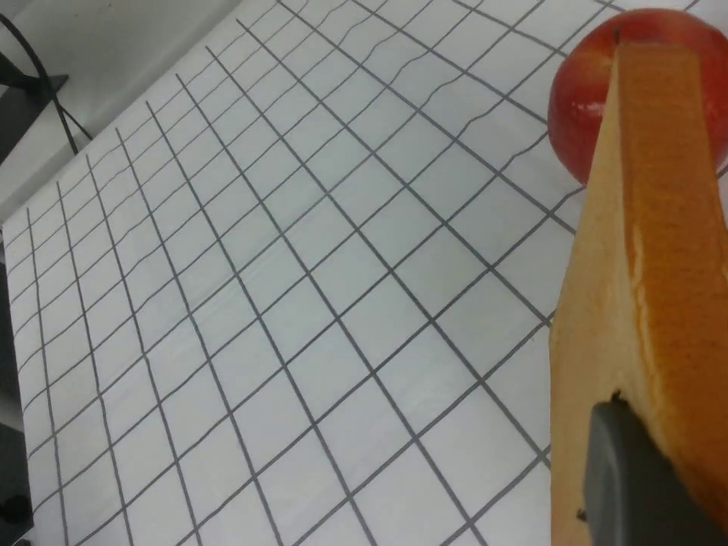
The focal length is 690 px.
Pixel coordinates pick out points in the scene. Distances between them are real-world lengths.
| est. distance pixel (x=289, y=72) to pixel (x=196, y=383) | 11 inches |
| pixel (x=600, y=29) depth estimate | 12 inches |
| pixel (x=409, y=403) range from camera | 13 inches |
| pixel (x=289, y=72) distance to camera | 23 inches |
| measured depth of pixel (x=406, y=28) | 21 inches |
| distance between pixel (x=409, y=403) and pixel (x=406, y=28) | 12 inches |
